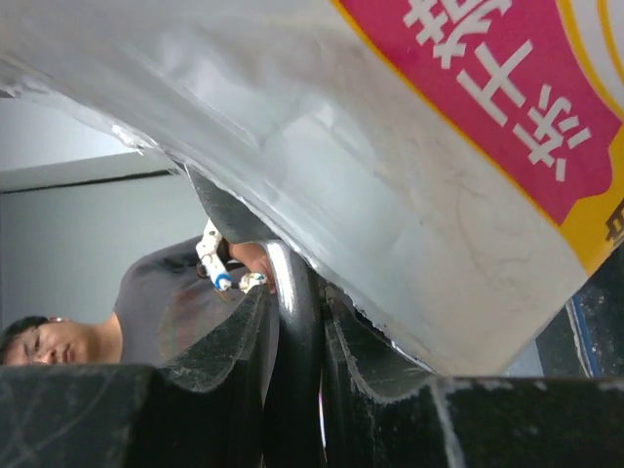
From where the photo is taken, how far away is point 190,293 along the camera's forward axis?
3.327 ft

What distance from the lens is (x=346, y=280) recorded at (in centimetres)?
9.1

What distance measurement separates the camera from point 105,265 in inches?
104.51

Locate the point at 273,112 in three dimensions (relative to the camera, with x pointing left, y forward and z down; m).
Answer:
(0.008, 0.084, -0.024)

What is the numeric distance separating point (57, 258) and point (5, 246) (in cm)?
36.7

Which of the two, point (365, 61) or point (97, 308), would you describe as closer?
point (365, 61)

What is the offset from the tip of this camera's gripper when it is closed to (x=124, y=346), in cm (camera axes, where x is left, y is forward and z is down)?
(44.6, 84.8, 24.3)

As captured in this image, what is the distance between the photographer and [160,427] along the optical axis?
3.0 cm

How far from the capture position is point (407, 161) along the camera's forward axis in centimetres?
8.9

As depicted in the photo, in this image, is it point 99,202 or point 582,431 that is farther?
point 99,202

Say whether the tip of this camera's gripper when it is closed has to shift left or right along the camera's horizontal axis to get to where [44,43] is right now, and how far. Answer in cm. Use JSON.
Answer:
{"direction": "left", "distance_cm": 4.1}

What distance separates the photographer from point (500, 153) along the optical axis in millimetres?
94

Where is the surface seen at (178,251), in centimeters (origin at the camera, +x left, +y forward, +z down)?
(33.5, 104.9, 4.3)

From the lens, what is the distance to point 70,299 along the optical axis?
2600 millimetres

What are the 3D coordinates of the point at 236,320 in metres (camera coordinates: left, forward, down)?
(0.019, 0.103, 0.021)

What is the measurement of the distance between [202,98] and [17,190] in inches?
130.93

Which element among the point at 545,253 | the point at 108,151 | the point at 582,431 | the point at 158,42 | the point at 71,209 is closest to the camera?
the point at 582,431

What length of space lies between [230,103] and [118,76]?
2.1 centimetres

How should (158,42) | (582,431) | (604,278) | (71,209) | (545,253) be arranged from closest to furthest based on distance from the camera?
(582,431), (158,42), (545,253), (604,278), (71,209)

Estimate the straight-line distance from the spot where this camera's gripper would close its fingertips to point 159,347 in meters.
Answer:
0.937

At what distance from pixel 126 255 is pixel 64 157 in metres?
0.699

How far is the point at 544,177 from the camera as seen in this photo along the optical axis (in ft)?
0.319

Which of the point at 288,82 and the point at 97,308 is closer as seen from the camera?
the point at 288,82

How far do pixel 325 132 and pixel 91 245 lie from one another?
2975 mm

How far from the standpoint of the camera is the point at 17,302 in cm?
259.1

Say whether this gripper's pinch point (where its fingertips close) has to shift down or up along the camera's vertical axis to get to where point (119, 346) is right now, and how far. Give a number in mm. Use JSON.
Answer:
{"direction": "down", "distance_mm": 244}

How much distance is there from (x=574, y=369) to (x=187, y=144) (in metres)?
0.267
